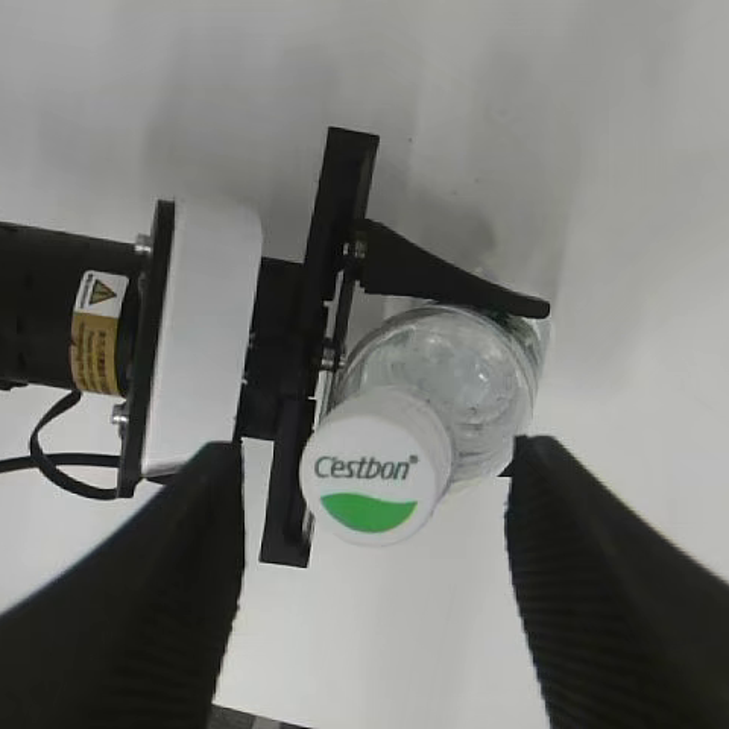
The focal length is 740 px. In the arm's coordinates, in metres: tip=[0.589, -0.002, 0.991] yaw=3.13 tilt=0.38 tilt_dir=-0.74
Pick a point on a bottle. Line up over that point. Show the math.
Bottle: pixel (450, 372)
Where the gripper would land: (440, 407)
Offset right in the image ≈ -0.007 m
Offset up in the image ≈ -0.004 m
Image right, in the arm's axes = (cos(yaw), sin(yaw)) = (cos(3.13), sin(3.13)) = (-1.000, 0.012)
Image up, in the arm's axes = (-sin(yaw), cos(yaw)) = (-0.012, -1.000)
Move = offset right * image right + offset up * image up = -0.007 * (-1.000, 0.012) + (-0.004) * (-0.012, -1.000) = (0.007, 0.004) m
Target = tip + move = (0.589, -0.002) + (0.007, 0.004) = (0.596, 0.002) m
Length of the move = sqrt(0.007^2 + 0.004^2) = 0.008 m
Lined up to begin with (within 0.02 m)? 0.008 < 0.02, so yes
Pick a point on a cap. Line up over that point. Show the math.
Cap: pixel (369, 486)
Where the gripper would land: (440, 407)
Offset right in the image ≈ -0.013 m
Offset up in the image ≈ -0.015 m
Image right, in the arm's axes = (cos(yaw), sin(yaw)) = (cos(3.13), sin(3.13)) = (-1.000, 0.012)
Image up, in the arm's axes = (-sin(yaw), cos(yaw)) = (-0.012, -1.000)
Move = offset right * image right + offset up * image up = -0.013 * (-1.000, 0.012) + (-0.015) * (-0.012, -1.000) = (0.013, 0.015) m
Target = tip + move = (0.589, -0.002) + (0.013, 0.015) = (0.602, 0.013) m
Length of the move = sqrt(0.013^2 + 0.015^2) = 0.01985 m
Lined up to begin with (within 0.02 m)? 0.01985 < 0.02, so yes
